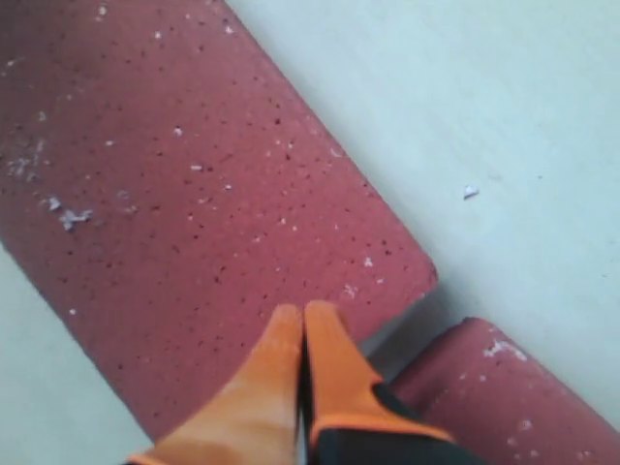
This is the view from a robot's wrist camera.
I need to know if the point at 520,71 is closer than 150 mm to the camera.
Answer:
no
Work out whether the point at 476,166 or the point at 23,295 is the more distant one.
Answer:
the point at 23,295
Which is the closer of the two, the point at 546,106 or the point at 461,423?
Answer:
the point at 461,423
what's the real distance the point at 390,27 to the point at 23,295
[mm] Roughly is fine.
Answer:
about 213 mm
Where along the depth axis is the point at 390,27, counting from the camera, in mm? Roughly is fine.
Answer:
about 201 mm
Estimate the distance from the camera to the point at 446,358. [mm] Roughly is fine.
Answer:
about 166 mm
dist the point at 520,71 to the point at 446,358, in mm? Roughly is fine.
Answer:
about 117 mm
